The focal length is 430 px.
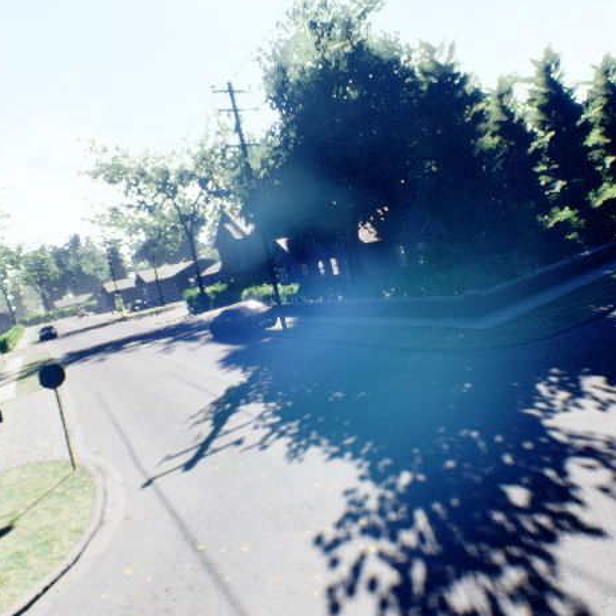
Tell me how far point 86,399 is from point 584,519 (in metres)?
15.6

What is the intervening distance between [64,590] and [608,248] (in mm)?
23515

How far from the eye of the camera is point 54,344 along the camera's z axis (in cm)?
4199

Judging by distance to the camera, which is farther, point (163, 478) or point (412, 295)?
point (412, 295)

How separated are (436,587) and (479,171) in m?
16.0

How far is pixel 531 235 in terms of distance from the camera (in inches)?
688

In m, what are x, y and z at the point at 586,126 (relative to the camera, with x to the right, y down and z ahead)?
(13.75, -9.13, 21.22)

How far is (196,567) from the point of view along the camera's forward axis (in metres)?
5.65

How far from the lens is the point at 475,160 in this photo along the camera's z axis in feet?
55.0

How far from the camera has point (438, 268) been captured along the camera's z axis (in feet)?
56.9

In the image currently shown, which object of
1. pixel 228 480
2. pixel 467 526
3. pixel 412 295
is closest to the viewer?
pixel 467 526

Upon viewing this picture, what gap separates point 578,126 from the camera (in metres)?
20.7

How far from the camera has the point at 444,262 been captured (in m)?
17.3

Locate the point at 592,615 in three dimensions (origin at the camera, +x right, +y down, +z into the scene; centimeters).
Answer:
(241, 259, 411)

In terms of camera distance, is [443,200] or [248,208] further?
[248,208]

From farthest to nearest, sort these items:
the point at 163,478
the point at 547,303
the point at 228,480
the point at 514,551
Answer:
the point at 547,303 > the point at 163,478 > the point at 228,480 > the point at 514,551

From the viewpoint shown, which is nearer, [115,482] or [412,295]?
[115,482]

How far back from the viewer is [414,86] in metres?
19.4

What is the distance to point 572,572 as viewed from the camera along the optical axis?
15.0ft

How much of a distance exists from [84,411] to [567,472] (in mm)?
13568

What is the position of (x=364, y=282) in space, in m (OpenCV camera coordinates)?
(2.59, -1.31, 20.11)

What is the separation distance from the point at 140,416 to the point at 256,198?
1132cm

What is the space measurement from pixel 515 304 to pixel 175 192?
36.0 m
